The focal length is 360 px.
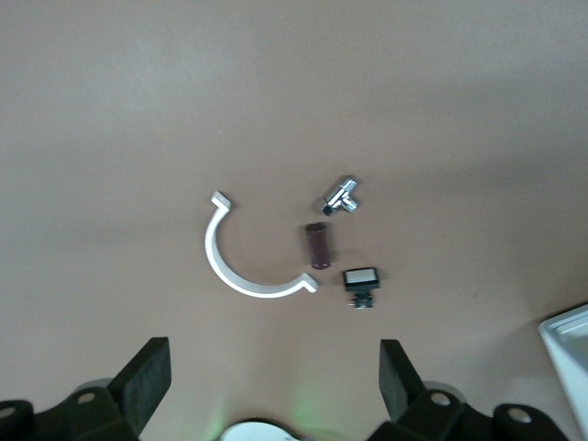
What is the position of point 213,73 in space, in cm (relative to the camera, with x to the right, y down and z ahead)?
(-10.3, -18.7, 43.8)

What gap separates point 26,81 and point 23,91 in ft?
0.047

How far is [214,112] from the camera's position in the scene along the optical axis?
0.456m

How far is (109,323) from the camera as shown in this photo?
599 mm

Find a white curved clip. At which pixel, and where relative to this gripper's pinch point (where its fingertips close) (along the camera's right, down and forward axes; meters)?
(229, 277), offset (-0.090, 0.017, 0.364)

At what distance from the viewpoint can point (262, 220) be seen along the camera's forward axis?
1.669 ft

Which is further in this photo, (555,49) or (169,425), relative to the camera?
(169,425)

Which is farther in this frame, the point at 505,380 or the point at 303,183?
the point at 505,380

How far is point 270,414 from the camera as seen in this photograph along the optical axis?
2.158 ft

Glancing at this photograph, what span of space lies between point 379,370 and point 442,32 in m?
0.404

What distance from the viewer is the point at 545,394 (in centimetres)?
59.8

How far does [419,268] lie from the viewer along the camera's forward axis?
0.523 metres

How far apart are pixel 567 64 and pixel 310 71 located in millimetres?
298

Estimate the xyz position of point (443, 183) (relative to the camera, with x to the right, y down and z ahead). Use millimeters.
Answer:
(195, -55, 473)

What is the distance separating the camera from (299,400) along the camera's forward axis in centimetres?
63.9

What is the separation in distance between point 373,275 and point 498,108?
0.872 ft

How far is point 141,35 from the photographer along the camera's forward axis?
0.427 m

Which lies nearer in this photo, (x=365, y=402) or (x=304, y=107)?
(x=304, y=107)
